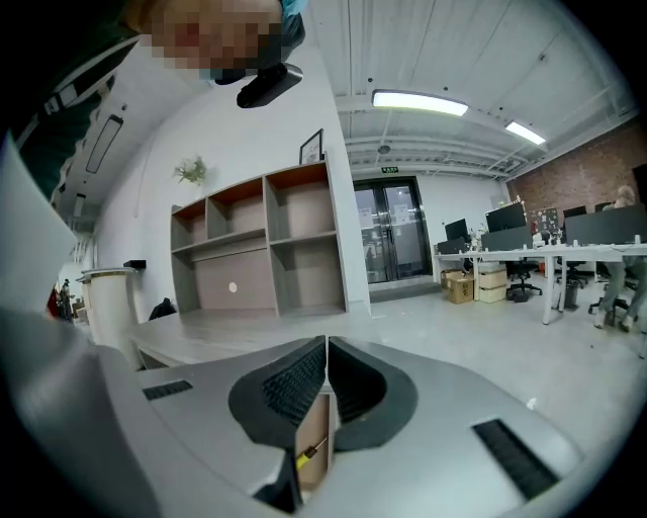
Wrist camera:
what depth is the spot at <390, 291> at
Roughly is fine. Answer in a sentence. Answer: It's 3.4 meters away.
closest to cam between the spot at <375, 139> and the spot at <235, 338>? Answer in a sentence. Answer: The spot at <235, 338> is the nearer one.
Quick one: depth of the spot at <268, 344>? Roughly is fine. Tell me briefly. Answer: Around 0.3 meters.
